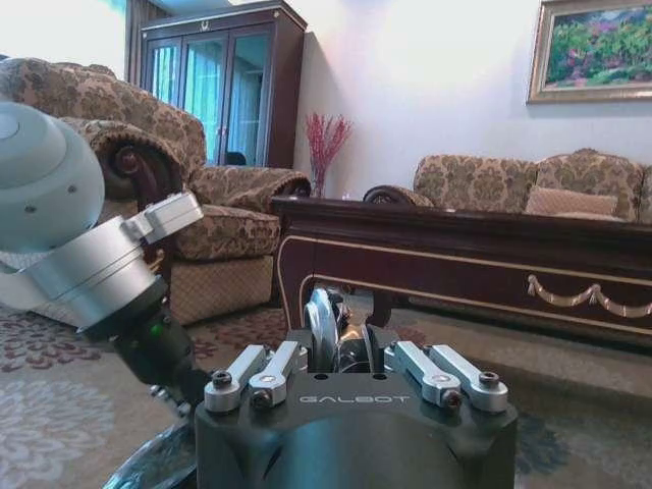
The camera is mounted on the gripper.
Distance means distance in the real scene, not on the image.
The distance from pixel column 528, row 102 to pixel column 582, row 375 is 6.6 feet.
Of pixel column 608, row 423 and pixel column 539, row 465, the more remote from the camera is pixel column 608, row 423.
By my estimate, pixel column 582, row 375 is 4.5 feet from the camera.
